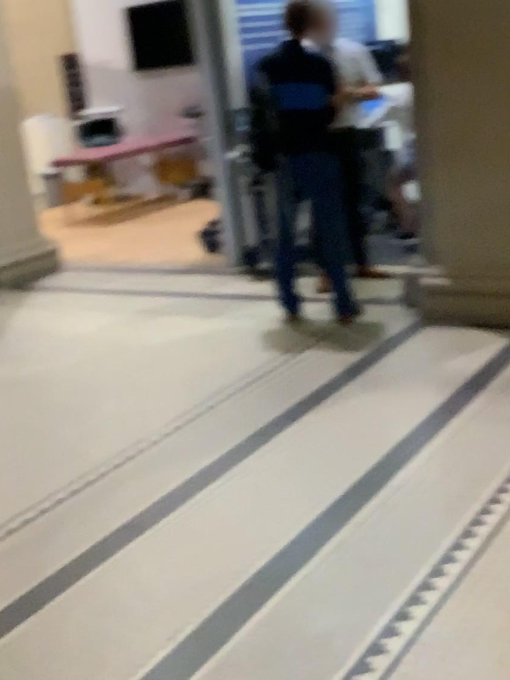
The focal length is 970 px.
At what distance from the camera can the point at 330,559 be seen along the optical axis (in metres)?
2.95

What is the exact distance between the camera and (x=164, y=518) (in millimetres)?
3310

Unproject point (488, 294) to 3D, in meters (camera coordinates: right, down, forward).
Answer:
(1.15, -0.23, 4.82)

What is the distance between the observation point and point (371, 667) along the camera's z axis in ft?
7.98

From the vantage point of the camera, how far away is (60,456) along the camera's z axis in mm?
3943

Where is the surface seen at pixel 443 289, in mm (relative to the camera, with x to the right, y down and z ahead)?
(958, -259, 4975)

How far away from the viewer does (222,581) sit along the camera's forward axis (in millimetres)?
2891

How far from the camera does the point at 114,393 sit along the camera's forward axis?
4645 mm

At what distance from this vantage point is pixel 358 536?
3058mm

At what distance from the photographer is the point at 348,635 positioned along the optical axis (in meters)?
2.57

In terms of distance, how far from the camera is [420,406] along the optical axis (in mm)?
4060
